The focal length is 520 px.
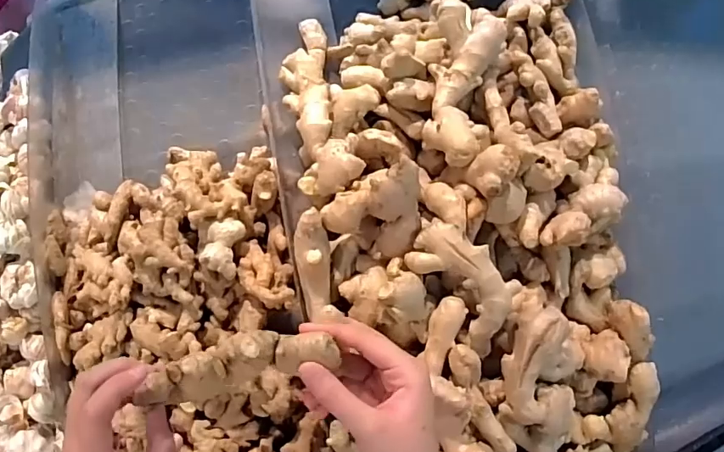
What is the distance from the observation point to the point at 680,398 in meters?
0.621

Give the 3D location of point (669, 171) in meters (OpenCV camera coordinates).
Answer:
(0.444, -0.085, 0.661)

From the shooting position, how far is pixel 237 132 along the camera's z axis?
642 mm

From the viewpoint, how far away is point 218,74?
0.643 metres

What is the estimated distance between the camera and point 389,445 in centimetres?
29.9

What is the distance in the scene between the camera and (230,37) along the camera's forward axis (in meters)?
0.647

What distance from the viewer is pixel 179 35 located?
633mm

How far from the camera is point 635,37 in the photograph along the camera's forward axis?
68.6 cm

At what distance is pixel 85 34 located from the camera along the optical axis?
61.0 centimetres

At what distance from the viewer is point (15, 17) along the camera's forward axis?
67.0cm
